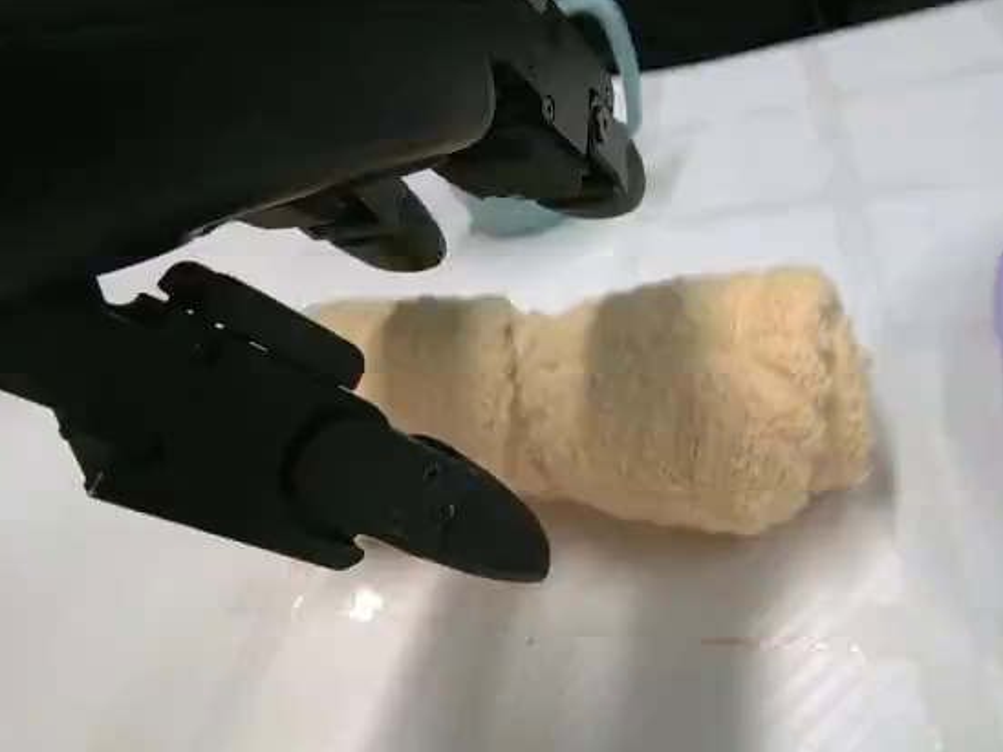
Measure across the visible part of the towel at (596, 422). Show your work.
Actual size ≈ 5.2 cm
Endpoints: (587, 303), (603, 511)
Size in pixels = sqrt((603 - 587)^2 + (511 - 303)^2) = 209 px
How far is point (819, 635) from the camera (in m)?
0.16
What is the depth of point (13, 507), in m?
0.33
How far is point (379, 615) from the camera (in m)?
0.21
